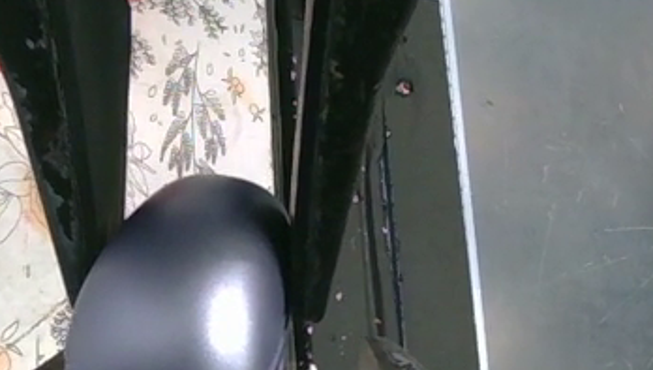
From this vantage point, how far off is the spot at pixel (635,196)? ~620 mm
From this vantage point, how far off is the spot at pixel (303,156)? ~106 mm
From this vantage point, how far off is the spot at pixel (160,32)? ~395 mm
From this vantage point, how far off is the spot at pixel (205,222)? ~110 mm
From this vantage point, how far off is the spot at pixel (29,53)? ~94 mm
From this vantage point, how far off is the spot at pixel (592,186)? ~588 mm
